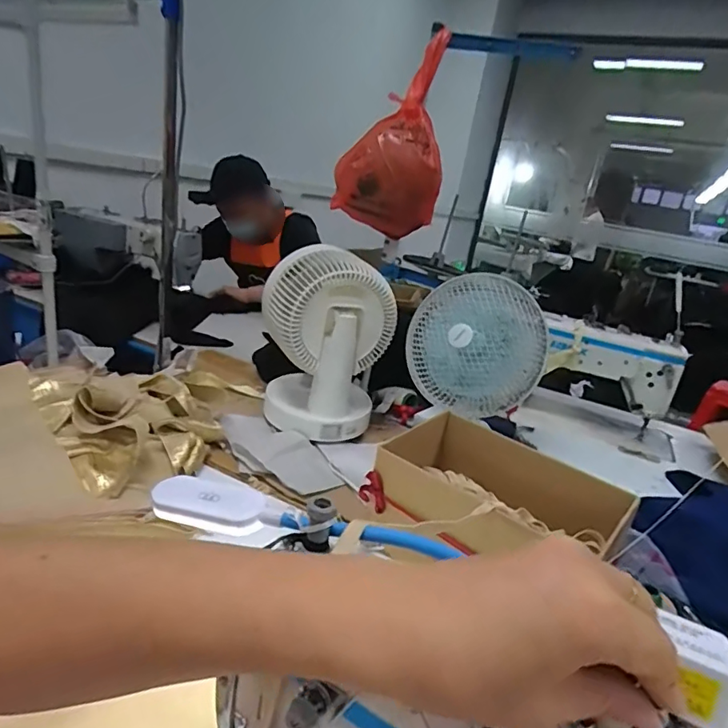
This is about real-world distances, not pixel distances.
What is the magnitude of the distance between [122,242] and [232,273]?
52.5 cm

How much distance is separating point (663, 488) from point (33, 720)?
992mm

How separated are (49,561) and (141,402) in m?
0.657

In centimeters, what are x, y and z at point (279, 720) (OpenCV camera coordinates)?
(-4.6, 19.2, 28.0)

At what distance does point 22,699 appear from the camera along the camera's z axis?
207mm

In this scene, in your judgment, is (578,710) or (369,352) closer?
(578,710)

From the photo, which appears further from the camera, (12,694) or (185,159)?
(185,159)

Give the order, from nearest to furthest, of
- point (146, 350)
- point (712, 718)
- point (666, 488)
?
1. point (712, 718)
2. point (666, 488)
3. point (146, 350)

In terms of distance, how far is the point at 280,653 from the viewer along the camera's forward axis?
187 mm

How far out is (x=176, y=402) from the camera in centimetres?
86.6

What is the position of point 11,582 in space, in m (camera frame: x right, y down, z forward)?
(-0.134, 0.083, 0.197)

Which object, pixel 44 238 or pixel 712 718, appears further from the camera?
pixel 44 238

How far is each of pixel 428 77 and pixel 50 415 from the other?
82.6 cm

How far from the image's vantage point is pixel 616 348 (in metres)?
1.137

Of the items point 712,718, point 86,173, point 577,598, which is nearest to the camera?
point 577,598

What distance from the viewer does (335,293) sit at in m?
0.850

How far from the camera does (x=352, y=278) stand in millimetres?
853

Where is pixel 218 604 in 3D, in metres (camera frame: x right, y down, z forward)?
(-0.053, 0.088, 0.190)

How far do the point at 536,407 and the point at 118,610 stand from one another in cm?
122.9

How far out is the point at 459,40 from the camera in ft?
3.234

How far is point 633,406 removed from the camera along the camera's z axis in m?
1.141

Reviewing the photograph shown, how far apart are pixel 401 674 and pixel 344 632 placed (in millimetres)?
24

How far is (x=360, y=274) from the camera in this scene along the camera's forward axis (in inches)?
33.63
